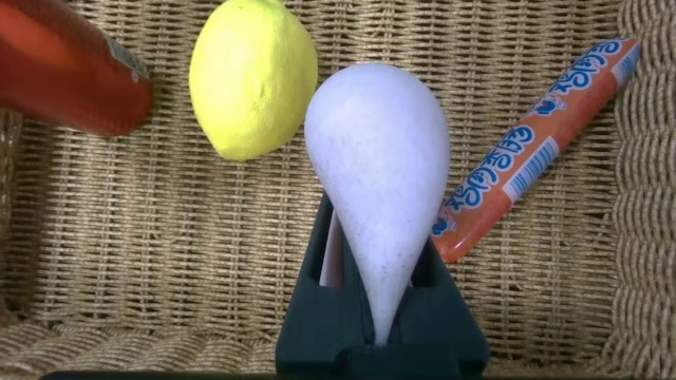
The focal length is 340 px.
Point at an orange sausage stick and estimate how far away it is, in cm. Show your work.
Position in the image: (540, 148)
Opposite edges: (513, 125), (553, 162)
Span in the image = sqrt((553 - 513)**2 + (162 - 125)**2) = 54 px
True span ~ 2.9 cm
Depth = focal length * true span / span in the image = 340 * 2.9 / 54 = 18.3 cm
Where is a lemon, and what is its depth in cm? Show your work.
Position in the image: (254, 79)
Opposite edges: (188, 80), (317, 80)
Span in the image = 317 - 188 = 129 px
True span ~ 6.6 cm
Depth = focal length * true span / span in the image = 340 * 6.6 / 129 = 17.4 cm
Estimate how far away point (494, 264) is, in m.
0.213
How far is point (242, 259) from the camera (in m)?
0.215
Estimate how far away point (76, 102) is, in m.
0.172
